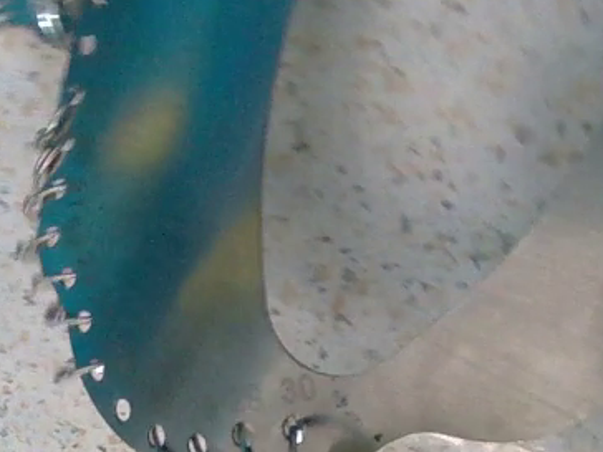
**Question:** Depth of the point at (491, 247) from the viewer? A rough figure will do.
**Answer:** approximately 12 cm

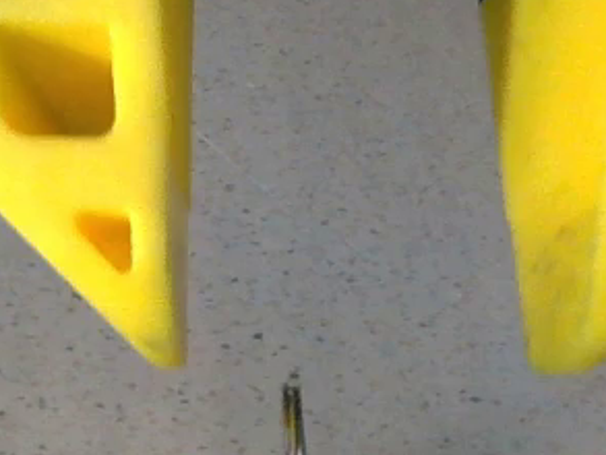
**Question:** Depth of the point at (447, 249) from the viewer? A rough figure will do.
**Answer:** approximately 42 cm

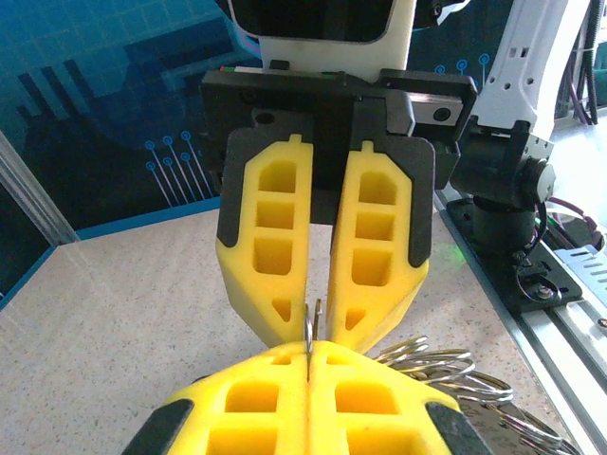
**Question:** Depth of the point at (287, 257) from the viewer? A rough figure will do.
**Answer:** approximately 11 cm

